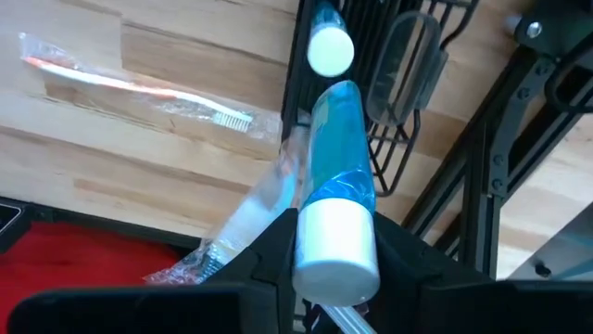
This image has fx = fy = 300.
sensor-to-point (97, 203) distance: 32.8 cm
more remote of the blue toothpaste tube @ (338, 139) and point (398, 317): The blue toothpaste tube @ (338, 139)
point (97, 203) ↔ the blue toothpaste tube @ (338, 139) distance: 32.7 cm
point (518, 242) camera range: 35.6 cm
